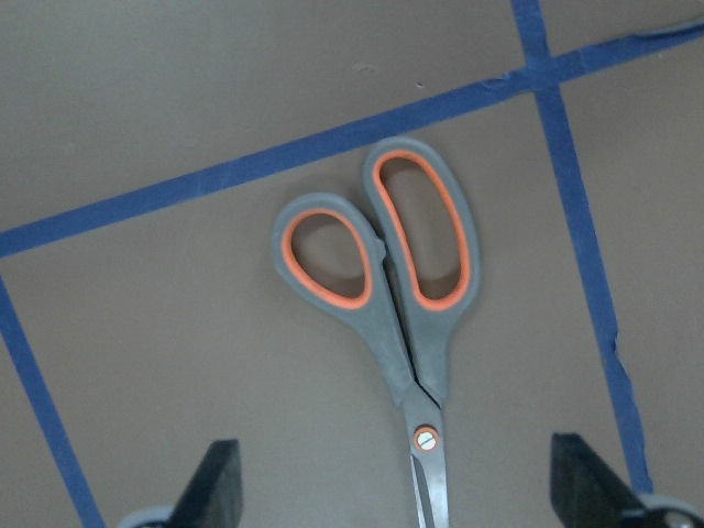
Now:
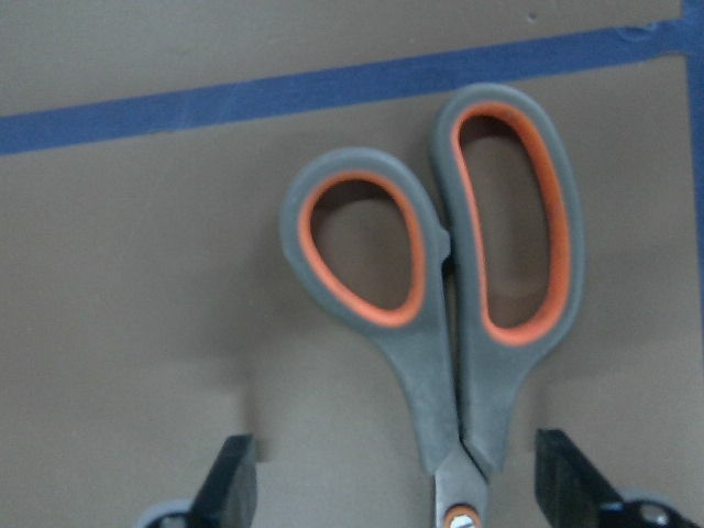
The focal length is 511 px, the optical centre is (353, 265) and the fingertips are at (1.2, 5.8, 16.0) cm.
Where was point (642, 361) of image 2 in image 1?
[538, 311]
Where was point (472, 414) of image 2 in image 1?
[419, 361]
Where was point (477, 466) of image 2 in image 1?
[431, 398]
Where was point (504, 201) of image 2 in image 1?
[420, 213]
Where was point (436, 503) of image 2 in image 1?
[407, 426]
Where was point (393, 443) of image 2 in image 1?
[372, 390]
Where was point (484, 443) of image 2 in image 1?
[432, 381]
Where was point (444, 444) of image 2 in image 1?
[404, 384]
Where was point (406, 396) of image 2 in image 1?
[372, 355]
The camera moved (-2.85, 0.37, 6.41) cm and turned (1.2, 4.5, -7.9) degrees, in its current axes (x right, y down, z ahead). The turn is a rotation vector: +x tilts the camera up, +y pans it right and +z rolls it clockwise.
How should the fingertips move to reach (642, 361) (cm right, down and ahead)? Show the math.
In image 1: (538, 311)
Lens distortion: small
Corrected for the turn = (538, 311) rotated by (-1.2, -4.5, 7.9) degrees = (486, 342)
Parallax in x = 486 - 642 = -156 px
Pixels from centre = 486 - 353 = 133 px
Depth = (focal length * move right - pixels from centre * move ahead) / parallax = (511 * (-2.85) - 133 * 6.41) / (-156) = (-1456.35 - 852.53) / (-156) = -2308.88 / (-156) = 14.8 cm
Right of the camera = (x - centre x) * depth / focal length = (642 - 353) * 14.8 / 511 = 8.4 cm
Down from the camera = (y - centre y) * depth / focal length = (361 - 265) * 14.8 / 511 = 2.8 cm
Offset = (right, down, depth) - fingertips = (8.4, 2.8, 14.8) - (1.2, 5.8, 16.0) = (7.2, -3.0, -1.2) cm
Between the fingers? no
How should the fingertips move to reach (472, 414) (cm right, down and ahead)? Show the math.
In image 1: (419, 361)
Lens distortion: small
Corrected for the turn = (419, 361) rotated by (-1.2, -4.5, 7.9) degrees = (364, 377)
Parallax in x = 364 - 472 = -108 px
Pixels from centre = 364 - 353 = 11 px
Depth = (focal length * move right - pixels from centre * move ahead) / parallax = (511 * (-2.85) - 11 * 6.41) / (-108) = (-1456.35 - 70.51) / (-108) = -1526.86 / (-108) = 14.1 cm
Right of the camera = (x - centre x) * depth / focal length = (472 - 353) * 14.1 / 511 = 3.3 cm
Down from the camera = (y - centre y) * depth / focal length = (414 - 265) * 14.1 / 511 = 4.1 cm
Offset = (right, down, depth) - fingertips = (3.3, 4.1, 14.1) - (1.2, 5.8, 16.0) = (2.1, -1.7, -1.9) cm
Between the fingers? maybe
